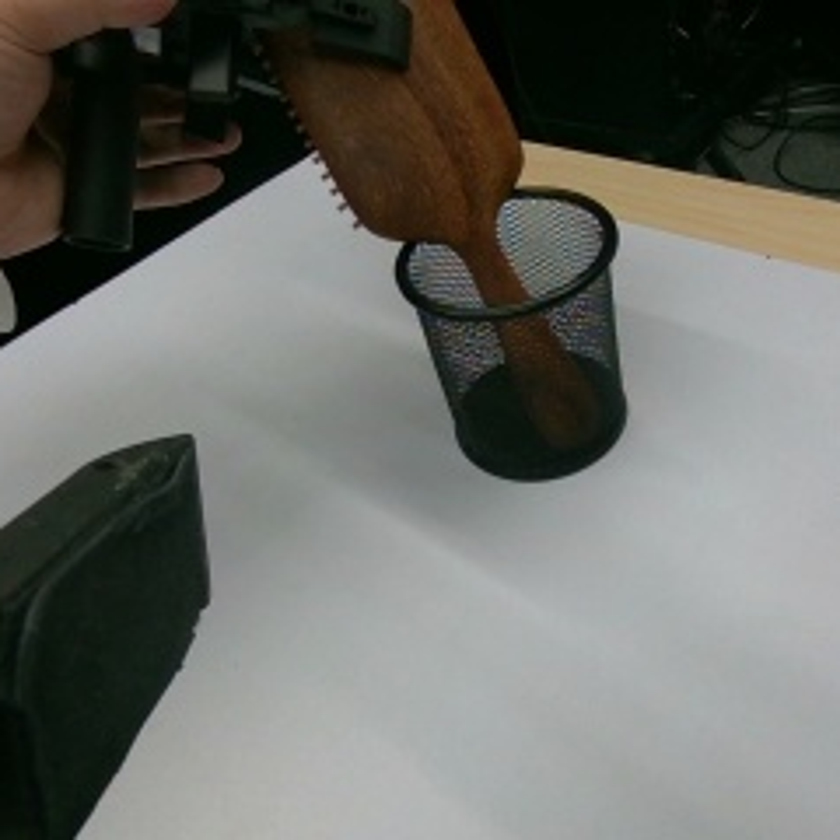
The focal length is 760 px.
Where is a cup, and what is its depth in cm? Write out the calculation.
Pixel: (554, 225)
Opposite edges: (439, 372), (612, 305)
Apparent size = sqrt((612 - 439)^2 + (372 - 305)^2) = 186 px
Real size: about 7.4 cm
Depth = focal length * real size / apparent size = 760 * 7.4 / 186 = 30.2 cm
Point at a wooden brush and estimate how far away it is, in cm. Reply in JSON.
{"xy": [414, 138], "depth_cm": 30.3}
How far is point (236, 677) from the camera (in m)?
0.301
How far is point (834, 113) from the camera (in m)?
1.767
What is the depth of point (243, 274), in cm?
52.2
